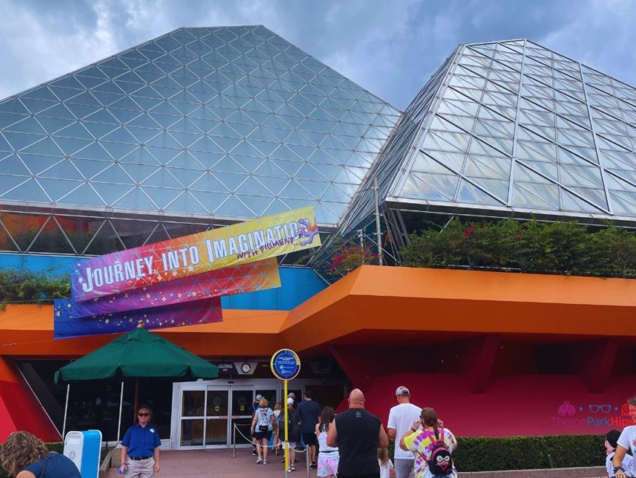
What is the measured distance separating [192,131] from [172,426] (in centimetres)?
1352

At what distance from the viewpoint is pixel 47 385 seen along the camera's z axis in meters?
19.4

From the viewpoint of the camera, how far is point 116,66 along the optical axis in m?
29.9

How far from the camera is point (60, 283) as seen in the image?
1680 cm

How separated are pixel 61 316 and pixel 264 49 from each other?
25.1 m

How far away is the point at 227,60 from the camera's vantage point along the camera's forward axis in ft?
107

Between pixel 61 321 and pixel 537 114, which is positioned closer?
pixel 61 321

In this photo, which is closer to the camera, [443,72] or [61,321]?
[61,321]

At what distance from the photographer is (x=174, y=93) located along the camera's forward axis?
1105 inches

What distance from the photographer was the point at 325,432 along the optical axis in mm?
9386

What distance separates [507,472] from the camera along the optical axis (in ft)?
36.6

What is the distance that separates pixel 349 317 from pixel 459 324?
100 inches

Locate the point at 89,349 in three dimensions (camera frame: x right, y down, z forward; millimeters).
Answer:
(-7059, 3418, 16477)

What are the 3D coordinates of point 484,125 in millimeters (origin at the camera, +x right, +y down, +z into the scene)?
(6179, -4224, 20374)

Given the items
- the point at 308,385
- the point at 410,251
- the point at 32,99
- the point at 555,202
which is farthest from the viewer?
the point at 32,99

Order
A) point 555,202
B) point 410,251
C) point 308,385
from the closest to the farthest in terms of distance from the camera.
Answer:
point 410,251
point 555,202
point 308,385

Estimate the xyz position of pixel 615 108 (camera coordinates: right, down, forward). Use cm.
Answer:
(1445, -635, 2681)

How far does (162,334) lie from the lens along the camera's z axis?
17.1 meters

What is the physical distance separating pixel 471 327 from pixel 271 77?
23819mm

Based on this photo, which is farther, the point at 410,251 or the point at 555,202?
the point at 555,202

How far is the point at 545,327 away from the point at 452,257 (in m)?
2.64

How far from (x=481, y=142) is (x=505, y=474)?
11.5 meters

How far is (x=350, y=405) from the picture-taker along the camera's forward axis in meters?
6.29
